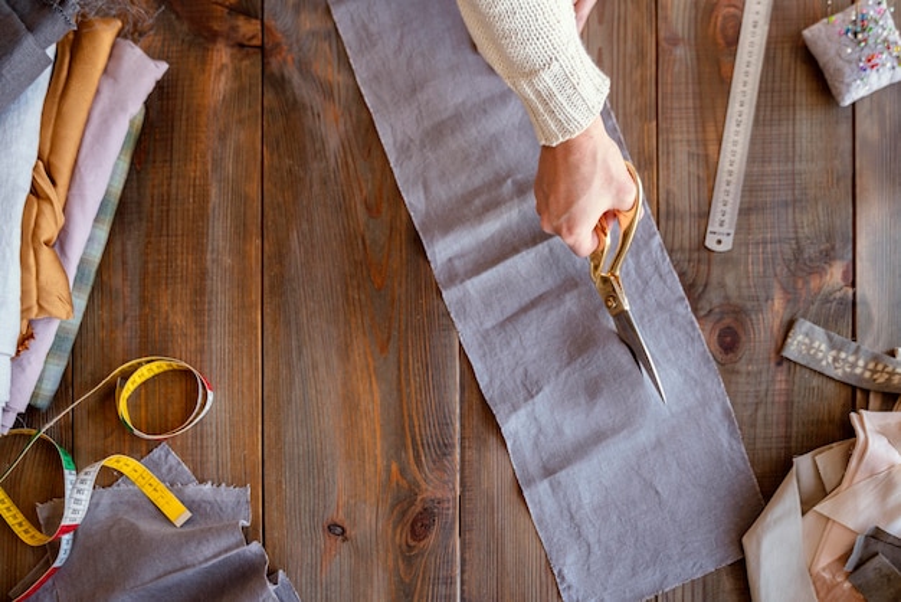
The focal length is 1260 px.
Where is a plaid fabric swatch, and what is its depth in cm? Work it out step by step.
Location: (87, 272)
Endpoints: (41, 408), (141, 108)
Apparent size = sqrt((141 - 41)^2 + (408 - 108)^2) = 316 px
Physical size: about 32.1 cm
Depth = focal length * physical size / apparent size = 1260 * 32.1 / 316 = 128.0 cm
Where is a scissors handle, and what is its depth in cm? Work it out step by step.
Location: (623, 238)
Endpoints: (596, 281), (639, 177)
Apparent size = sqrt((639 - 596)^2 + (281 - 177)^2) = 113 px
Physical size: about 10.1 cm
Depth = focal length * physical size / apparent size = 1260 * 10.1 / 113 = 112.6 cm
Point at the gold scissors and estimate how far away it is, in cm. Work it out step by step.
Location: (615, 280)
Endpoints: (626, 162), (664, 401)
Apparent size = sqrt((664 - 626)^2 + (401 - 162)^2) = 242 px
Physical size: about 23.0 cm
Depth = focal length * physical size / apparent size = 1260 * 23.0 / 242 = 119.8 cm
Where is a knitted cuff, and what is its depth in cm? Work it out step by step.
Location: (563, 97)
Endpoints: (533, 126), (596, 66)
Apparent size = sqrt((596 - 533)^2 + (126 - 66)^2) = 87 px
Physical size: about 7.0 cm
Depth = focal length * physical size / apparent size = 1260 * 7.0 / 87 = 101.4 cm
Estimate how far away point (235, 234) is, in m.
1.30
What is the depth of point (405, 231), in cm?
129.7
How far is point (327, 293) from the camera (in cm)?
129.4
